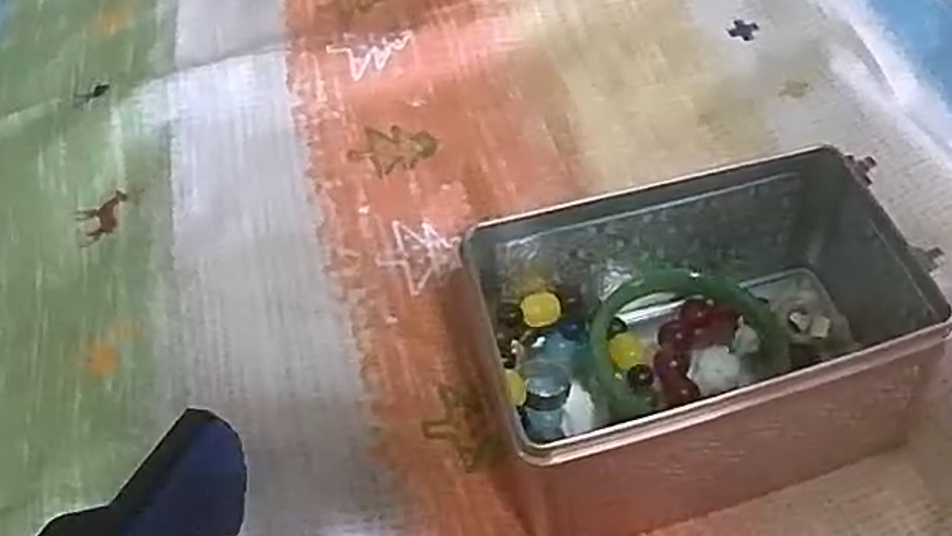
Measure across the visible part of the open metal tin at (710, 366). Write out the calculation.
Physical size ≈ 11.4 cm
Edge pixels: (661, 184), (746, 500)
Apparent size = √((746 - 661)² + (500 - 184)²) = 327 px
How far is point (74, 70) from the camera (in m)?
0.449
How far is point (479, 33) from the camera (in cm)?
47.1
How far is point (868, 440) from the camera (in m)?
0.300
